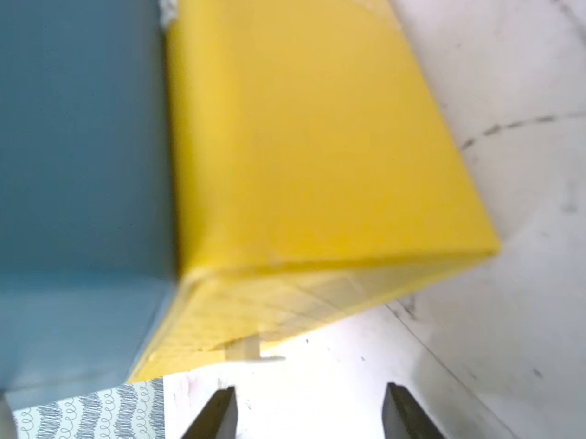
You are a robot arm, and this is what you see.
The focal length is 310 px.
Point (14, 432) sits 7.7 cm from the camera.
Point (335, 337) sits 13.8 cm from the camera.
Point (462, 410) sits 8.6 cm from the camera.
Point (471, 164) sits 8.6 cm from the camera.
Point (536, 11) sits 7.3 cm from the camera.
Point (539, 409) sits 7.0 cm from the camera.
